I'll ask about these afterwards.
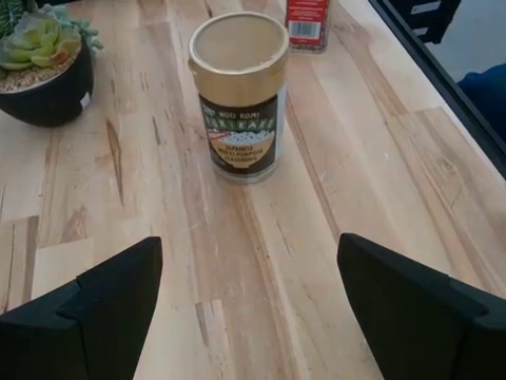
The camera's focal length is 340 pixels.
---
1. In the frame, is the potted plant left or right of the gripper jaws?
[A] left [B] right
A
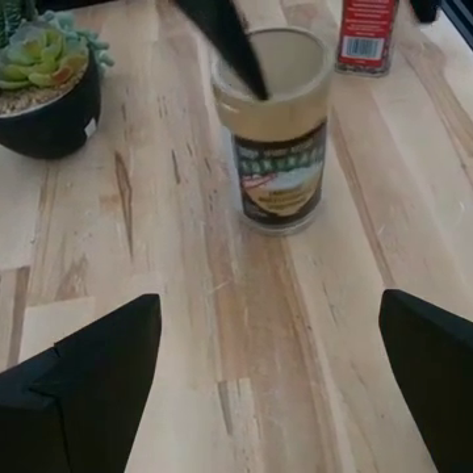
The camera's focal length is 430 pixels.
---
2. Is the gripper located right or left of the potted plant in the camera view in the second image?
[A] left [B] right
B
